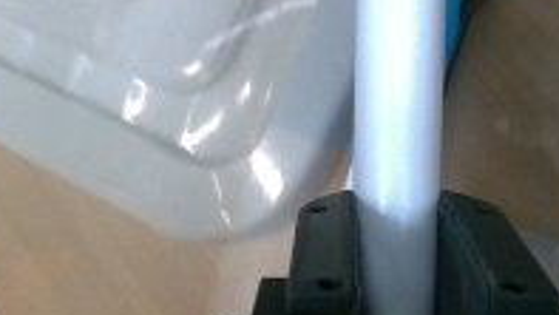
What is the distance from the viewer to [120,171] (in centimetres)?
18.9

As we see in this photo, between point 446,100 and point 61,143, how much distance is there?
11.7 centimetres

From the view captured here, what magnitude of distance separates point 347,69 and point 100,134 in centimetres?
7.9

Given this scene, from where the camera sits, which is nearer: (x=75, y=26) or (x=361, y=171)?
(x=361, y=171)

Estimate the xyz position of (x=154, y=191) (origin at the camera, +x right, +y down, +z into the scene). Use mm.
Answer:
(-36, 10, 184)

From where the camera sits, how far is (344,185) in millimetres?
165

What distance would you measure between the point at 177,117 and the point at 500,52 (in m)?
0.090

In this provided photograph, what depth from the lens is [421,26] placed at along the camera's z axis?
0.318 feet

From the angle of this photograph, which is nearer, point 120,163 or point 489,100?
point 489,100

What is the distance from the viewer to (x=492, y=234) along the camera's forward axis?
0.085 m

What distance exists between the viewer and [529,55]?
15.1 cm

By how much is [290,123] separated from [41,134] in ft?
0.274

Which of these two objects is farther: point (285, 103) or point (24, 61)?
point (24, 61)

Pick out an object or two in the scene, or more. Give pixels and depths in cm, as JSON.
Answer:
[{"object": "white marker", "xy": [395, 92], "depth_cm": 9.7}, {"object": "white lid", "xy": [117, 61], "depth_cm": 18.9}]

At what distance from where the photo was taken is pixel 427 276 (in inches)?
3.71

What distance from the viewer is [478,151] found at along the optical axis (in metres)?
0.155

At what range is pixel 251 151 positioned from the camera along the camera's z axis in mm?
172

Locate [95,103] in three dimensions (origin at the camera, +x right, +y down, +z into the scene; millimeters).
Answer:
(-54, -16, 192)
